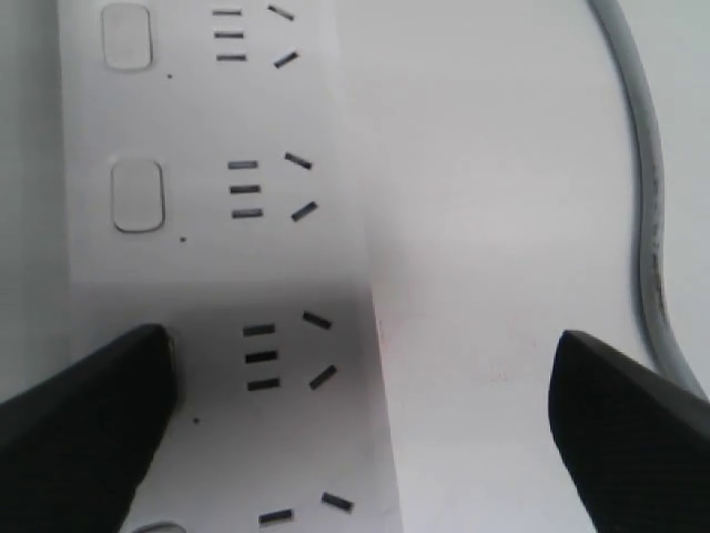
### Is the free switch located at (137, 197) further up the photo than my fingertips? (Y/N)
Y.

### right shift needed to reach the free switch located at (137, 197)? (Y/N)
N.

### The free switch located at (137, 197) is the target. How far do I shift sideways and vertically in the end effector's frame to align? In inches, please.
left: 1.9; up: 1.6

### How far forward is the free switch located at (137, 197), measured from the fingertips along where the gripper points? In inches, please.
0.7

